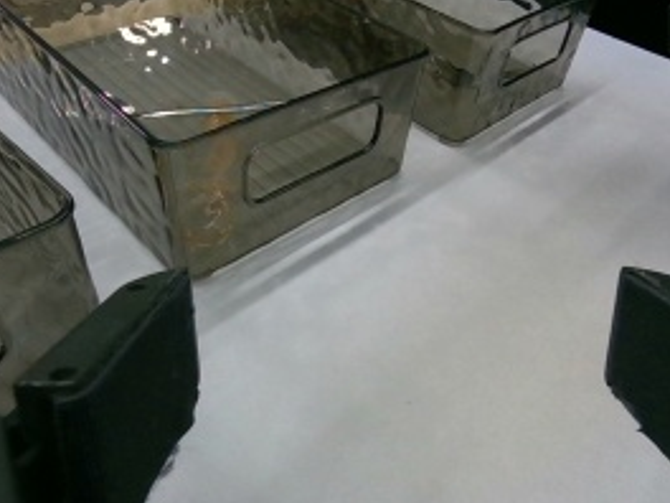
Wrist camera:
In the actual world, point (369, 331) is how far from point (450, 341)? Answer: 36 mm
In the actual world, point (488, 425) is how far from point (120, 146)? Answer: 187 mm
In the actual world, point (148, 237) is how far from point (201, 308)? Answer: 43 mm
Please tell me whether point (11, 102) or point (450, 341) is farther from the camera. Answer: point (11, 102)
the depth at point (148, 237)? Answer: 258 mm
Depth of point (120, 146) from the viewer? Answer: 231 mm
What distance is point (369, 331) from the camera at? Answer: 244 mm
